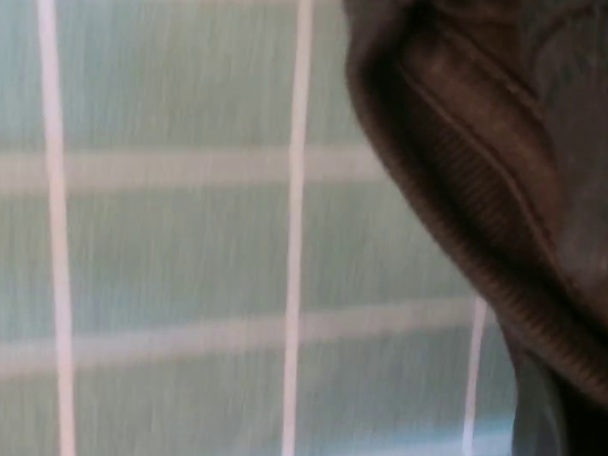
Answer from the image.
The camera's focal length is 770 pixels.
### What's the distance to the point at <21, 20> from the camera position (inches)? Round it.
It's roughly 5 in from the lens.

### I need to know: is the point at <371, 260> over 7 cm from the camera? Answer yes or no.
yes

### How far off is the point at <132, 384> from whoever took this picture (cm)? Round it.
Depth: 16 cm.

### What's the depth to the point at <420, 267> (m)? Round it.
0.18 m from the camera.

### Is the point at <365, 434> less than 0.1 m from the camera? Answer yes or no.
no

